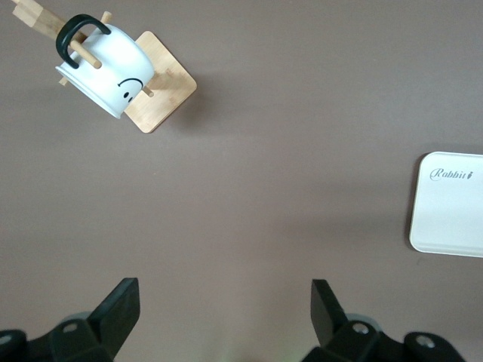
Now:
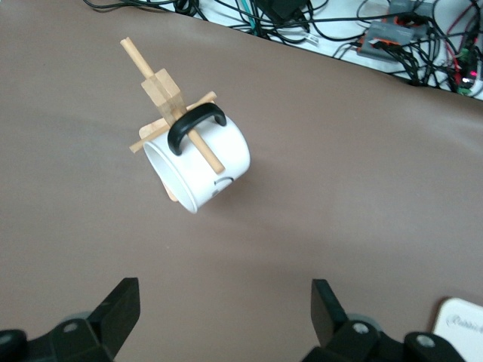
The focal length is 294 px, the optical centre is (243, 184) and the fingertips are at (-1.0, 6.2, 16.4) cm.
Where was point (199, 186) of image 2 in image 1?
[106, 91]
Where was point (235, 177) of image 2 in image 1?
[142, 78]
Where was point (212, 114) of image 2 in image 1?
[85, 23]
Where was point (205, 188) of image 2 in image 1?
[112, 91]
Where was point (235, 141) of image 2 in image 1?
[123, 44]
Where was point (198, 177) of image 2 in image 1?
[100, 83]
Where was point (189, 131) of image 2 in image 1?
[70, 42]
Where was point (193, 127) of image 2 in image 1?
[72, 38]
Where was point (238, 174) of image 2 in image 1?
[146, 76]
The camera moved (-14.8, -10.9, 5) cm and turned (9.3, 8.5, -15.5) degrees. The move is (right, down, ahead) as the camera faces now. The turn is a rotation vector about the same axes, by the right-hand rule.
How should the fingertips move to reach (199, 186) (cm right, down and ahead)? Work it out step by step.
Same point in image 1: (106, 91)
Lens distortion: small
Corrected for the turn = (106, 91) rotated by (-9.3, -8.5, 15.5) degrees = (83, 96)
Disparity in x = 83 − 199 = -116 px
Pixels from centre = 83 − 243 = -160 px
Depth = (focal length × move right − pixels from centre × move ahead) / disparity = (294 × (-14.8) − (-160) × 5) / (-116) = (-4351.2 − (-800)) / (-116) = -3551.2 / (-116) = 30.6 cm
Right of the camera = (x − centre x) × depth / focal length = (199 − 243) × 30.6 / 294 = -4.6 cm
Down from the camera = (y − centre y) × depth / focal length = (186 − 184) × 30.6 / 294 = 0.2 cm
Offset = (right, down, depth) − fingertips = (-4.6, 0.2, 30.6) − (-1.0, 6.2, 16.4) = (-3.6, -6.0, 14.2) cm
Between the fingers? no
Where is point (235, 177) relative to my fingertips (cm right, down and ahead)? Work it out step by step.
Same point in image 1: (142, 78)
Lens distortion: small
Corrected for the turn = (142, 78) rotated by (-9.3, -8.5, 15.5) degrees = (124, 96)
Disparity in x = 124 − 235 = -111 px
Pixels from centre = 124 − 243 = -119 px
Depth = (focal length × move right − pixels from centre × move ahead) / disparity = (294 × (-14.8) − (-119) × 5) / (-111) = (-4351.2 − (-595)) / (-111) = -3756.2 / (-111) = 33.8 cm
Right of the camera = (x − centre x) × depth / focal length = (235 − 243) × 33.8 / 294 = -0.9 cm
Down from the camera = (y − centre y) × depth / focal length = (177 − 184) × 33.8 / 294 = -0.8 cm
Offset = (right, down, depth) − fingertips = (-0.9, -0.8, 33.8) − (-1.0, 6.2, 16.4) = (0.1, -7.0, 17.4) cm
Between the fingers? no
